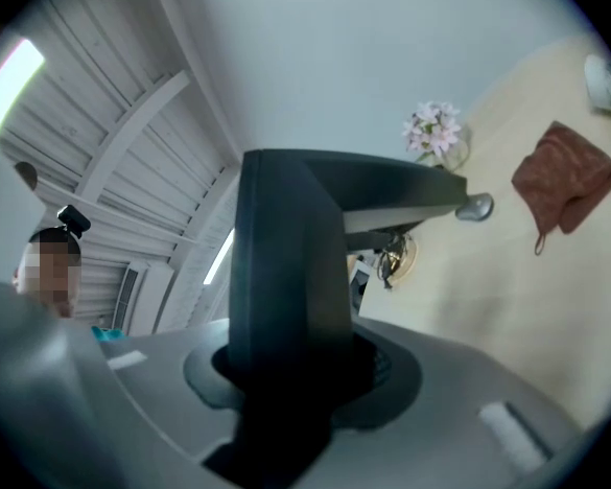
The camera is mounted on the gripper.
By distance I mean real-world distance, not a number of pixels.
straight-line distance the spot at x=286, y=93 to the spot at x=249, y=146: 42.7 in
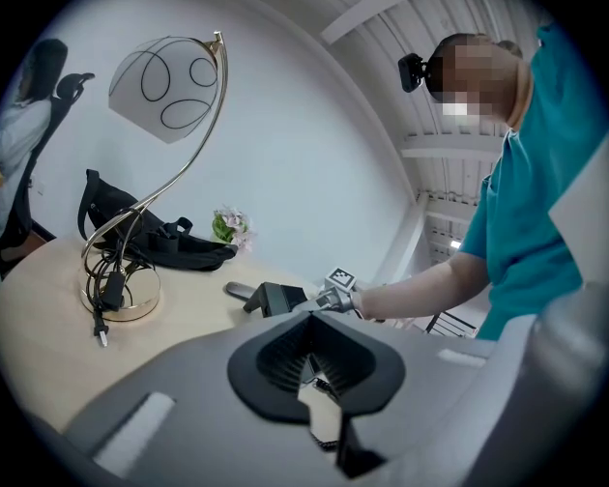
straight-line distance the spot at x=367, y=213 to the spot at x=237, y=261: 68.3 in
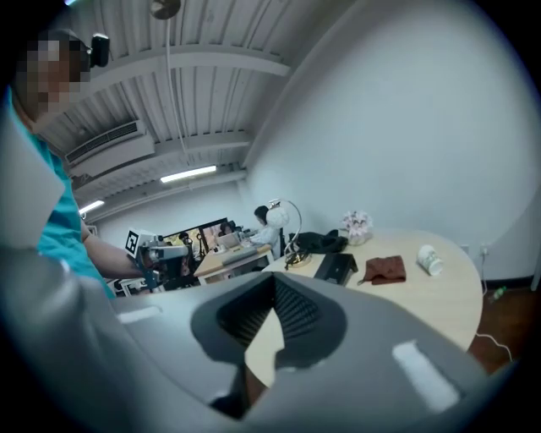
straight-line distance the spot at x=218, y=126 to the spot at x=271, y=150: 45.6 in
